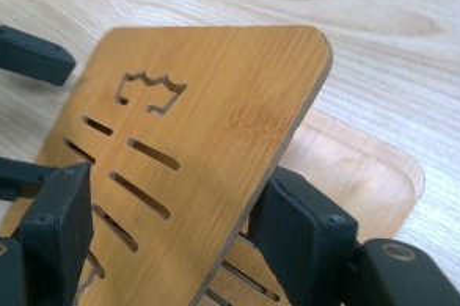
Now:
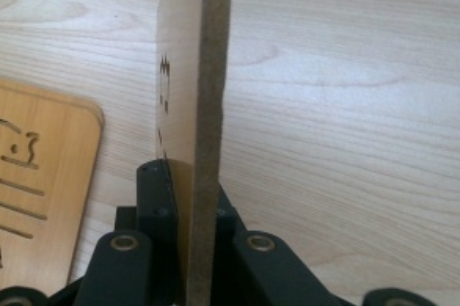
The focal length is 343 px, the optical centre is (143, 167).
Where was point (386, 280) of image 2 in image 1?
out of view
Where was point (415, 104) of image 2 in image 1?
out of view
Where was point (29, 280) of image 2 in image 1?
out of view
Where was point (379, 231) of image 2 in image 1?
out of view
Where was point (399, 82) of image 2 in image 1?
out of view
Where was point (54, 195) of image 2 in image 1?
hidden
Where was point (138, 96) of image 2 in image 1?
out of view
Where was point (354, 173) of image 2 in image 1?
out of view
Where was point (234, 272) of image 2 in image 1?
on the gripper
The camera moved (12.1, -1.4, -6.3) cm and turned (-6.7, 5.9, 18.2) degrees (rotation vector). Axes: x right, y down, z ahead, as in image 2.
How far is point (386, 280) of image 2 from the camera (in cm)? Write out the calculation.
Match in image 1: out of view, so can't triangulate
Depth ≈ 18.3 cm
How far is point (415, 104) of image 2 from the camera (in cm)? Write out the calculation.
Match in image 1: out of view, so can't triangulate
Depth ≈ 17.5 cm
